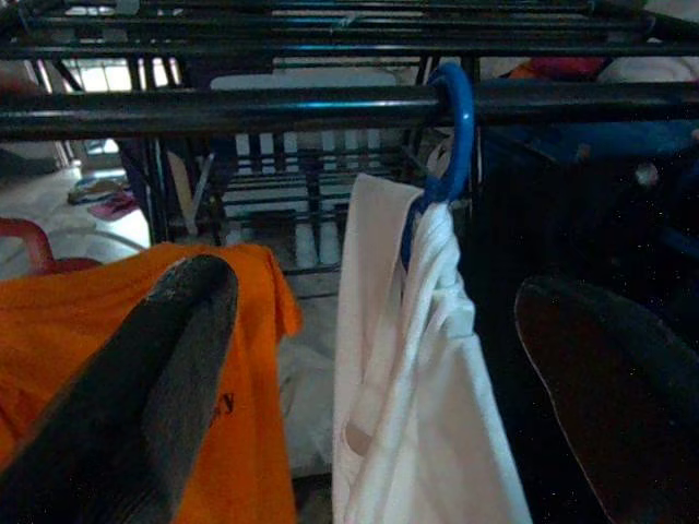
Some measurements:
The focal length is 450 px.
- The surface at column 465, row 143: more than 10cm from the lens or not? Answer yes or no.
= Yes
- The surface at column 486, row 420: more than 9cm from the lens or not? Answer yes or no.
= Yes
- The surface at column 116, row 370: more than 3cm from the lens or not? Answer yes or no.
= Yes
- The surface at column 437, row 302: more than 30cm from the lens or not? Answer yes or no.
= No
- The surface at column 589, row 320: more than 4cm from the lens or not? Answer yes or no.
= Yes
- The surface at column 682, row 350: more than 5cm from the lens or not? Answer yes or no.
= Yes
